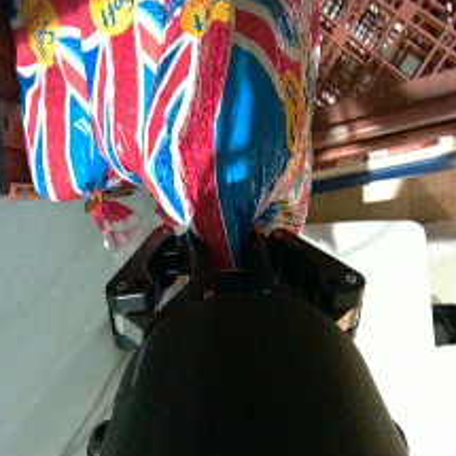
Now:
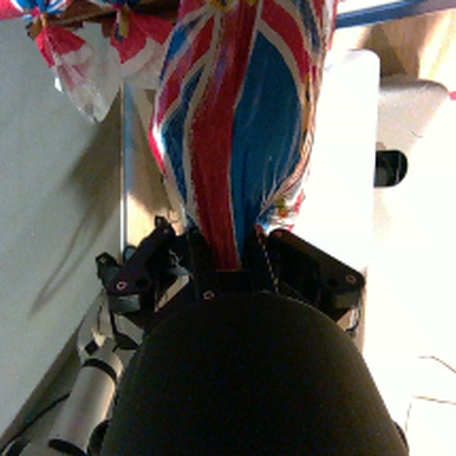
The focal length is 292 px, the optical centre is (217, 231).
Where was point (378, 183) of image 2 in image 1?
[438, 340]
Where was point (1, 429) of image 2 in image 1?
out of view
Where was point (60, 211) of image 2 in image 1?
[97, 356]
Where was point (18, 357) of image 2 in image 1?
out of view
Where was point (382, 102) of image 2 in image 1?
[430, 254]
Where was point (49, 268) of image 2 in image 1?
[79, 418]
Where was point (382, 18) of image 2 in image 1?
[418, 171]
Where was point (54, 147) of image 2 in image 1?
[97, 294]
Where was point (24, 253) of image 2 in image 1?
[56, 403]
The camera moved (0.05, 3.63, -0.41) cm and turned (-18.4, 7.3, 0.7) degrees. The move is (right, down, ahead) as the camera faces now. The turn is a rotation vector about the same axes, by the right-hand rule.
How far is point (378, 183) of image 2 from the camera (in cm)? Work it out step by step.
In image 1: (438, 340)
Lens distortion: too large to triangulate
Depth ≈ 54.8 cm
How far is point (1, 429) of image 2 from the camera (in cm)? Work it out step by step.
In image 1: out of view, so can't triangulate
Depth ≈ 53.0 cm
